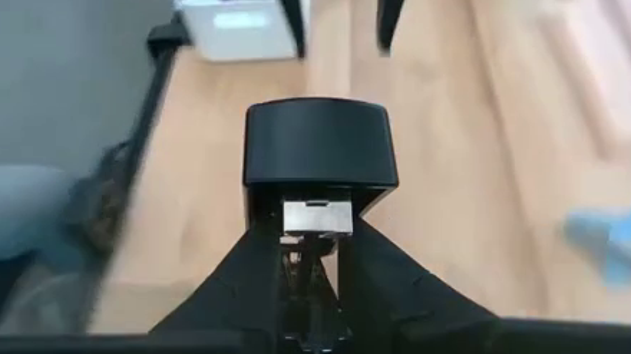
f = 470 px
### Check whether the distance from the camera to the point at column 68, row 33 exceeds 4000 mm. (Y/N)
N

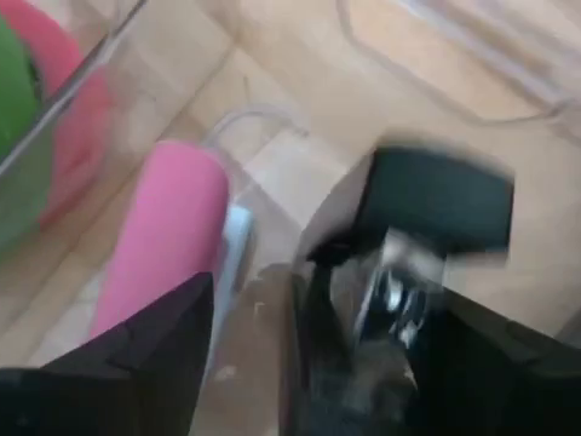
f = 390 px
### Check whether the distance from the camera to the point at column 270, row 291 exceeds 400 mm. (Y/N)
N

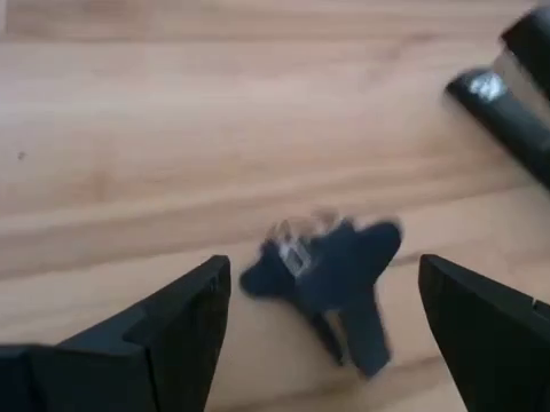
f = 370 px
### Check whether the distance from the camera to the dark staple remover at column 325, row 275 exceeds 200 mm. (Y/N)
N

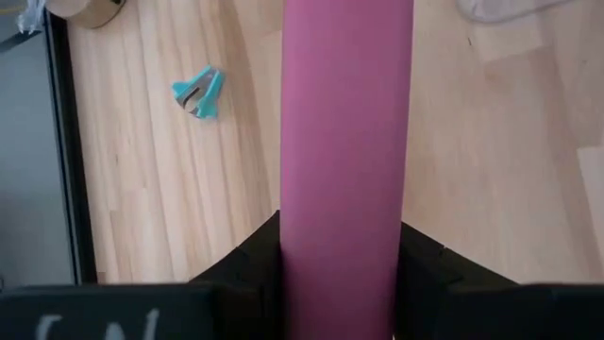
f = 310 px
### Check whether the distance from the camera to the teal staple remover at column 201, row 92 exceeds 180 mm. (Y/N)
Y

